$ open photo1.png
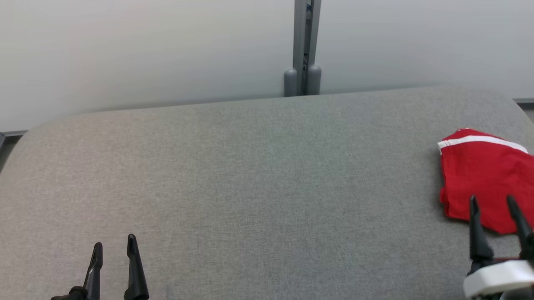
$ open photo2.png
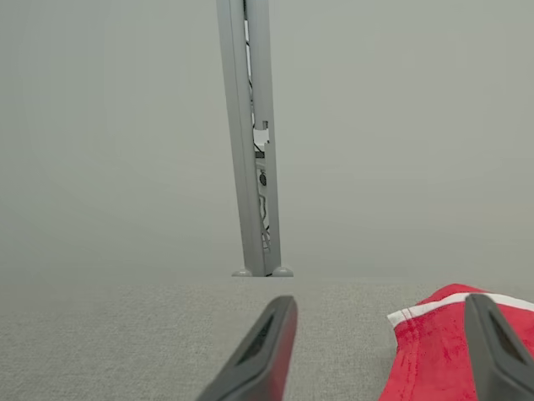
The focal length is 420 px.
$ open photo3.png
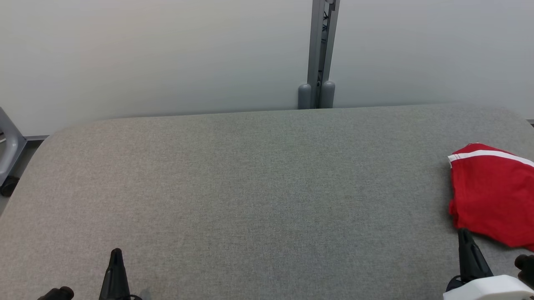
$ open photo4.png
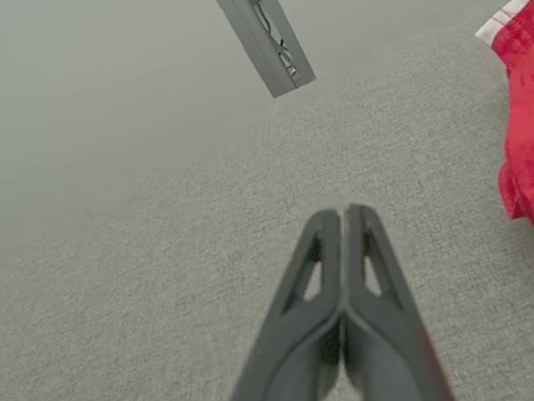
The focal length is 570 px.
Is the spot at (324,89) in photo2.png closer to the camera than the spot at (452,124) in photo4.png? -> No.
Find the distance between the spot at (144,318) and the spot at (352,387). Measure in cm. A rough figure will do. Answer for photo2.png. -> 21
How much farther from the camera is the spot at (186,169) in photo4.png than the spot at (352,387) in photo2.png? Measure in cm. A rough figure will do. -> 14
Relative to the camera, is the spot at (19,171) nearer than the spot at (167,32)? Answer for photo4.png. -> No.
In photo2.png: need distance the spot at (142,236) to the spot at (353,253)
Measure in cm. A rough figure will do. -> 38
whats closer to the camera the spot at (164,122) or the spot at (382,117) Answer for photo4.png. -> spot at (382,117)
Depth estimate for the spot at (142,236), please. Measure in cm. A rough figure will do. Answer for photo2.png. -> 82
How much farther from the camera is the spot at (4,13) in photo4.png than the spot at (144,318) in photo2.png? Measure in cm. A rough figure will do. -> 36
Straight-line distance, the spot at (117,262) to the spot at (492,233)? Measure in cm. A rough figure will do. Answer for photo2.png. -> 70
